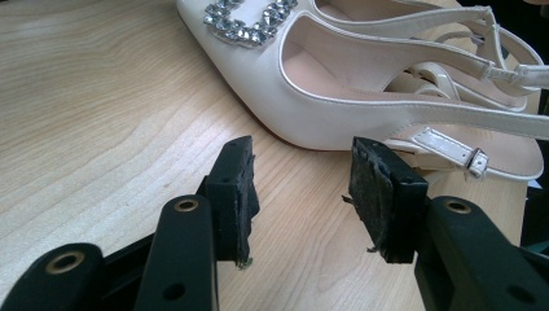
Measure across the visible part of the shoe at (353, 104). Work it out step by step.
Physical span ~ 7.1 cm
Endpoints: (341, 150), (373, 37)
Span in the image = sqrt((373 - 341)**2 + (150 - 37)**2) = 117 px
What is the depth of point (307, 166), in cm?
17.9
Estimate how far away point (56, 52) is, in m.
0.146
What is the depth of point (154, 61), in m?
0.168
